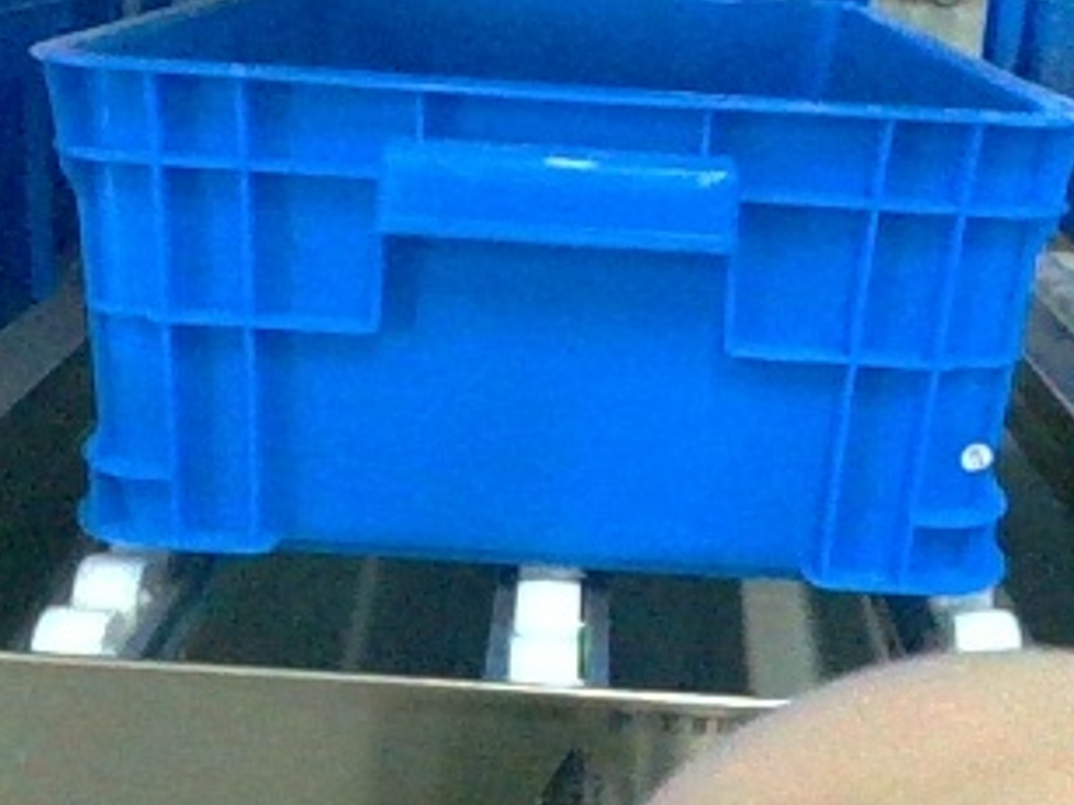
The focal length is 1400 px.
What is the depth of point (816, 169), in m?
0.409
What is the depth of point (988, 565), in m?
0.466
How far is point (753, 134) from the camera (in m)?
0.405
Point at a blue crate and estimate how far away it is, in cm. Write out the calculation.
Pixel: (467, 274)
Edge pixels: (84, 248), (1027, 304)
Span in pixels = sqrt((1027 - 84)^2 + (304 - 248)^2) = 945 px
Real span ≈ 29.1 cm
Depth = focal length * real span / span in pixels = 1400 * 29.1 / 945 = 43.1 cm
